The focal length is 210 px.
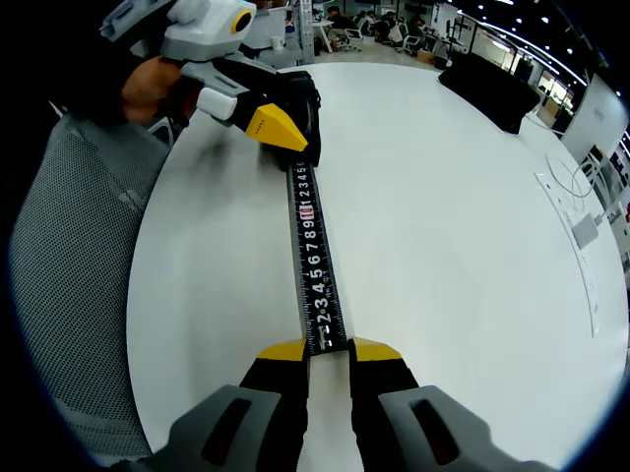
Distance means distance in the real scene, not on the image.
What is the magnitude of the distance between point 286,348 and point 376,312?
66mm

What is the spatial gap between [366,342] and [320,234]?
7.7 cm

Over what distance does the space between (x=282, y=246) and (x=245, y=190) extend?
0.241 feet

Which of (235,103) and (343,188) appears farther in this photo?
(343,188)

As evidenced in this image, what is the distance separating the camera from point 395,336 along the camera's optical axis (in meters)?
0.122

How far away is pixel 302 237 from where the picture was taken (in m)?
0.142

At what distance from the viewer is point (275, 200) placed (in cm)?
17.7

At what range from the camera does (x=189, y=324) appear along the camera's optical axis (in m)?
0.130

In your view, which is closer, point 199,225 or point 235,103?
point 235,103

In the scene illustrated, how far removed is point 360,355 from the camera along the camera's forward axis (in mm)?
85

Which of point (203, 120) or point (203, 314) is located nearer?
point (203, 314)

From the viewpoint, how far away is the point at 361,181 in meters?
0.182

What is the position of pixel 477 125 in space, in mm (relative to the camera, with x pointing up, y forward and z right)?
(201, 245, 267)

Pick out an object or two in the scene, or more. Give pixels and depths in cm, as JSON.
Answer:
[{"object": "blade", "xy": [314, 266], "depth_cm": 13.2}]

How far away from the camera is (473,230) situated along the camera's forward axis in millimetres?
154

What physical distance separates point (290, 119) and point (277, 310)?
0.489 feet

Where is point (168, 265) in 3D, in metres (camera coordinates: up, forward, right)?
(-0.021, 0.153, -0.141)

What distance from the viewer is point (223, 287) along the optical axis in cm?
14.3
